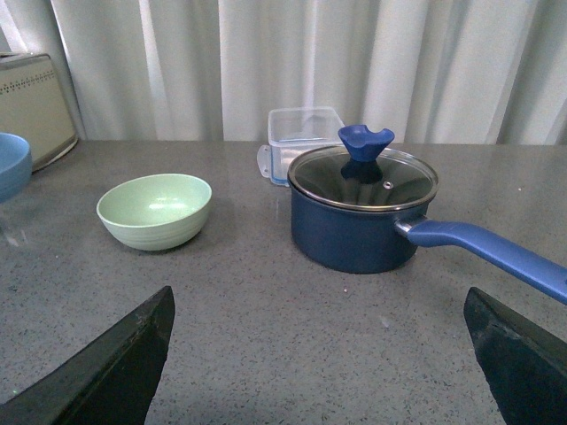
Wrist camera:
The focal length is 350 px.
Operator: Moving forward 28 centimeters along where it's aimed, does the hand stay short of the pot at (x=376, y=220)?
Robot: nope
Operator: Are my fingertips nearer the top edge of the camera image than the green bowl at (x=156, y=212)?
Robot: Nope.
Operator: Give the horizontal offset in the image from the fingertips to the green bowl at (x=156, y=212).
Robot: To line the gripper up with the green bowl at (x=156, y=212), it needs to move 18.5 centimeters left.
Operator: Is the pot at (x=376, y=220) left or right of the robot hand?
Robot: Relative to the gripper, the pot at (x=376, y=220) is on the right.
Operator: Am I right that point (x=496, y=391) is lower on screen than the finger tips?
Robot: Yep.
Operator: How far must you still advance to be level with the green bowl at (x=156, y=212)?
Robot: To be level with the green bowl at (x=156, y=212), the gripper must still advance 34.8 centimeters.
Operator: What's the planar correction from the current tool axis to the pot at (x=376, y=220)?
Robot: To line the gripper up with the pot at (x=376, y=220) in its own frame, it should move 8.3 centimeters right and 10.8 centimeters down.
